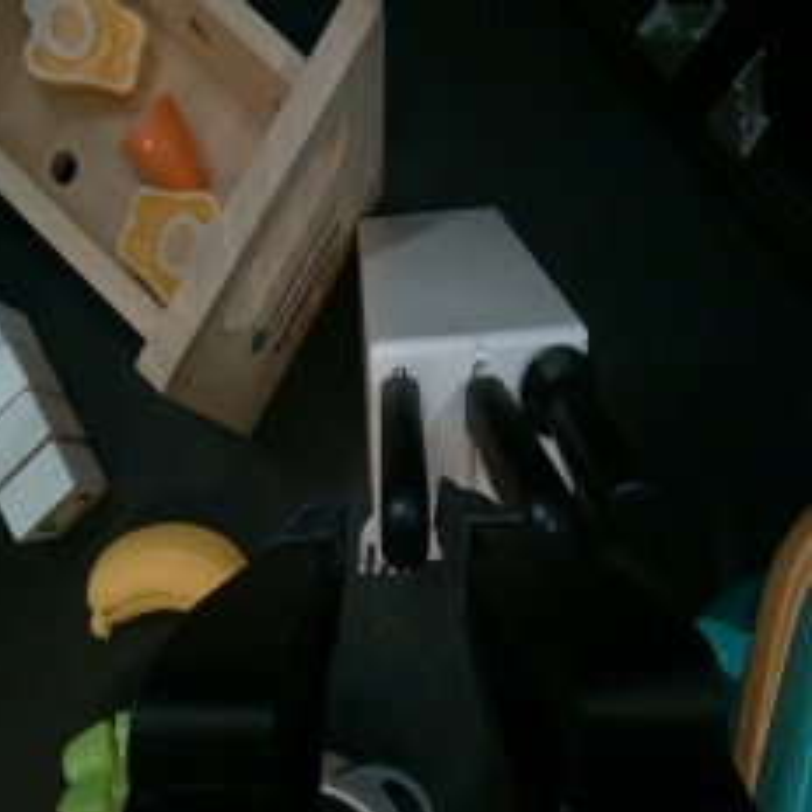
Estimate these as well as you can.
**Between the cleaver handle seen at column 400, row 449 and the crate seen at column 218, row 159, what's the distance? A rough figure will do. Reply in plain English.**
The cleaver handle and the crate are 22 cm apart.

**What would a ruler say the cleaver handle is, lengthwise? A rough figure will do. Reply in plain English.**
Along its longest axis, the cleaver handle measures 5 cm.

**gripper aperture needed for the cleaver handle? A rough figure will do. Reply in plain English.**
For the cleaver handle, the width is 1 cm.

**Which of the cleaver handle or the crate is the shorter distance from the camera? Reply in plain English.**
The nearer to the camera, of the cleaver handle and the crate, is the cleaver handle.

